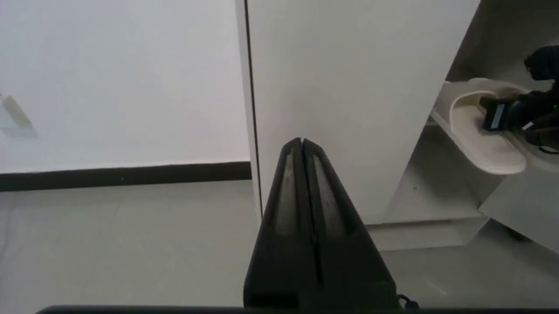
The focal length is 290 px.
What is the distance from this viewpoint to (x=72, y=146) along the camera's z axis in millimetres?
674

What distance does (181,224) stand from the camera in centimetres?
69.2

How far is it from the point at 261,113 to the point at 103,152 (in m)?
0.53

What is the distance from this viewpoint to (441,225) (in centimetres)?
69.0

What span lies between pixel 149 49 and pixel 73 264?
1.670 ft

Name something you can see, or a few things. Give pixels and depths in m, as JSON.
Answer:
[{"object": "closed door", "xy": [349, 87], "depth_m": 0.334}]

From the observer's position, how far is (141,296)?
1.949ft

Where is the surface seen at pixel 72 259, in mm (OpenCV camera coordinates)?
(-471, 229, 641)

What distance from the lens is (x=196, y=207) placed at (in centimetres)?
72.0

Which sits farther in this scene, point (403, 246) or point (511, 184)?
point (403, 246)

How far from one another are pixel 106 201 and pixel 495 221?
1.01 m

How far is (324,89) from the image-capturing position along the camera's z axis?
1.092ft

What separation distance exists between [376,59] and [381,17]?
1.74 inches

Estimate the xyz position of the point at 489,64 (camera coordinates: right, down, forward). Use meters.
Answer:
(0.421, -0.188, 0.554)

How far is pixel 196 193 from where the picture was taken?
0.74 meters

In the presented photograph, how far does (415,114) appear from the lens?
0.37m

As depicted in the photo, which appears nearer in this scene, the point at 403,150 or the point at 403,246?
the point at 403,150
